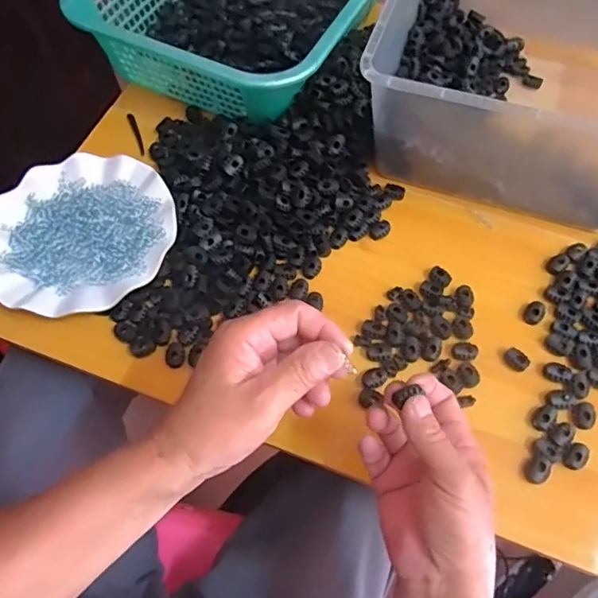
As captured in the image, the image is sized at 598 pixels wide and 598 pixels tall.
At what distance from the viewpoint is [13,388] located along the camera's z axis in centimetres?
52.2

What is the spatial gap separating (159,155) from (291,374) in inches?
14.11

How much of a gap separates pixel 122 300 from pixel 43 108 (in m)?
0.608

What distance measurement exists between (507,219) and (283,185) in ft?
0.766

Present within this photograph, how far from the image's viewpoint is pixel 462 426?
35.3 centimetres

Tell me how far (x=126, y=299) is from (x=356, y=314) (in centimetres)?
21.6

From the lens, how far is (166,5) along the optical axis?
2.139 ft

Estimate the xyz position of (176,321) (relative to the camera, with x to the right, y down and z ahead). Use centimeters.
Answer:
(-11.3, 2.1, 47.1)

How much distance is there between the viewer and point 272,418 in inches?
11.60

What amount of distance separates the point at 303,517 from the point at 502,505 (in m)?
0.178

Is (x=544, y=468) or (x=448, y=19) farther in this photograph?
(x=448, y=19)

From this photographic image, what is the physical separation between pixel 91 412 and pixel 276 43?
1.536 feet

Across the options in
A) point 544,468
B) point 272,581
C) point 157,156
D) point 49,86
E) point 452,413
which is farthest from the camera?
point 49,86

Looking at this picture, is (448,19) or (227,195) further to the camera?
(448,19)

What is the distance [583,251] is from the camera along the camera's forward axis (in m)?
0.493

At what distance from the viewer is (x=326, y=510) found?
1.543ft

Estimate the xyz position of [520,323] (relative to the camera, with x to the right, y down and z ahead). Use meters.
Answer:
(0.205, 0.022, 0.470)

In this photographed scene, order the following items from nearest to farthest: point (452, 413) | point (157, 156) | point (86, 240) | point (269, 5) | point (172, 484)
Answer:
1. point (172, 484)
2. point (452, 413)
3. point (86, 240)
4. point (157, 156)
5. point (269, 5)

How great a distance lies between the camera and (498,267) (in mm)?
495

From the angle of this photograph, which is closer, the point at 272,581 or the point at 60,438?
the point at 272,581

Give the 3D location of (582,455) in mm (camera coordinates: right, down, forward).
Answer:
(230, 127, 412)

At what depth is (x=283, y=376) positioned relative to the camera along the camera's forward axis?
30.0 centimetres

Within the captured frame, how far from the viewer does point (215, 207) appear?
496mm
